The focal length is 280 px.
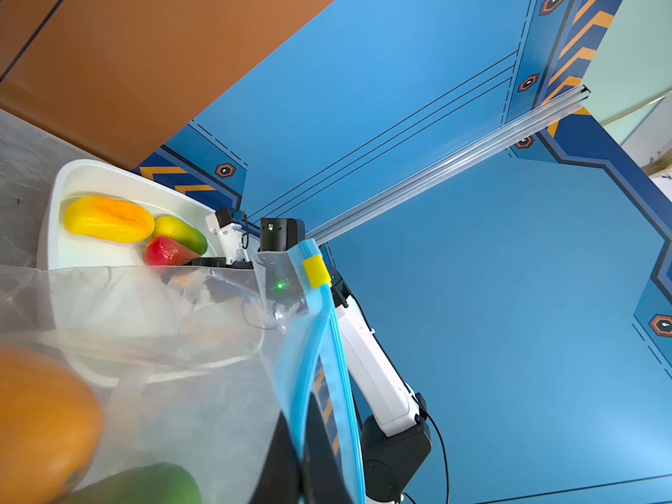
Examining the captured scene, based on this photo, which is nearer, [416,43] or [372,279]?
[416,43]

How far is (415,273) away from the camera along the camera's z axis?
2.901 ft

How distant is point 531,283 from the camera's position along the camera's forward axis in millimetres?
779

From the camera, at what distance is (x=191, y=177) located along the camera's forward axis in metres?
0.58

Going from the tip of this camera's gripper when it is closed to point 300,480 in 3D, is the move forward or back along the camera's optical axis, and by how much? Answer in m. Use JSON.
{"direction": "back", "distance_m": 0.032}

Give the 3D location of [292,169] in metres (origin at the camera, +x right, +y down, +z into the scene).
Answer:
(-0.111, -0.192, 0.682)

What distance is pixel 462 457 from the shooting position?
2.435 feet

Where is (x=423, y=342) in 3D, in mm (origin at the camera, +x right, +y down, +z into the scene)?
(239, 237, 834)

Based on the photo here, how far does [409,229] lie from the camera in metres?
0.92

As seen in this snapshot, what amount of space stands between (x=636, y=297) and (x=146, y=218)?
1009 millimetres

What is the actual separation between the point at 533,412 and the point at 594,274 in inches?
13.19

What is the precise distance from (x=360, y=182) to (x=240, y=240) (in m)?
0.46

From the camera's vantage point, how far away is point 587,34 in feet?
2.14

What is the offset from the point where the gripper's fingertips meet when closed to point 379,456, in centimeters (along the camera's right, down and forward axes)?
(6.9, 21.6, 30.9)

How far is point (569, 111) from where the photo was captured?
819 millimetres

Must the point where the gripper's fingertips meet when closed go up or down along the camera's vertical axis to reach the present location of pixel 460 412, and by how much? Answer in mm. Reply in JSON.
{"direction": "down", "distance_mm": 332}

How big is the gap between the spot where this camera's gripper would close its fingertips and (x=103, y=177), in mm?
444

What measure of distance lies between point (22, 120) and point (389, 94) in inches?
24.45

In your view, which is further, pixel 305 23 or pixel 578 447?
pixel 578 447

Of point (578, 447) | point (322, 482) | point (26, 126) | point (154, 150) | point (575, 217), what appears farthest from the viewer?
point (575, 217)

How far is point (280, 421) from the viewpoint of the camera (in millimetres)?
75

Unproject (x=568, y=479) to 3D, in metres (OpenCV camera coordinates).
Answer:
(0.487, 0.453, 0.673)

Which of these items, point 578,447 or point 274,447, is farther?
point 578,447

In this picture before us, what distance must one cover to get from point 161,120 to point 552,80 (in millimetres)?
882

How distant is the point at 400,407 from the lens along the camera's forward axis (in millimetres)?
412

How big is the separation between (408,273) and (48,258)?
816 millimetres

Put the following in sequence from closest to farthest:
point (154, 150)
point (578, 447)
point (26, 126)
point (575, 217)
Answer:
point (26, 126), point (154, 150), point (578, 447), point (575, 217)
